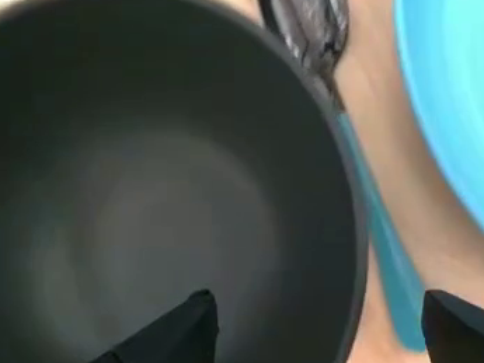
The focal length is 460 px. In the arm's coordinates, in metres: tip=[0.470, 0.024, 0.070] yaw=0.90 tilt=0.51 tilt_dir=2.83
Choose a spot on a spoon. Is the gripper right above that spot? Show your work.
Spoon: at (302, 2)
Where the gripper would land: (331, 311)
Gap right in the picture ≈ -0.013 m
Gap up in the picture ≈ 0.117 m
Picture right, in the arm's axes = (cos(yaw), sin(yaw)) = (cos(0.90), sin(0.90)) = (0.622, 0.783)
Picture up, in the arm's axes = (-sin(yaw), cos(yaw)) = (-0.783, 0.622)
Move = gap right × picture right + gap up × picture up = -0.013 × (0.622, 0.783) + 0.117 × (-0.783, 0.622) = (-0.100, 0.063) m
Target = tip + move = (0.470, 0.024) + (-0.100, 0.063) = (0.370, 0.087) m
Distance to move = √((-0.100)² + 0.063²) = 0.118 m
Lined up (within 0.02 m)? 0.118 ≥ 0.02, so no
